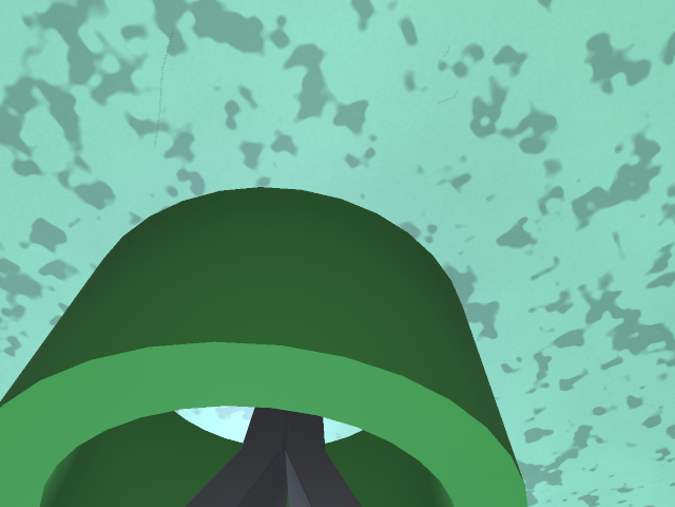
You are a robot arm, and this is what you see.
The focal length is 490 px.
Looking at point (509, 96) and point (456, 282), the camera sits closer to point (509, 96).
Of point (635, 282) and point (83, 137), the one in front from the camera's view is point (83, 137).
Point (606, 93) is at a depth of 9.5 cm.
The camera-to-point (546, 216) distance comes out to 11.0 cm.
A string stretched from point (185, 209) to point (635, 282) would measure 10.7 cm.
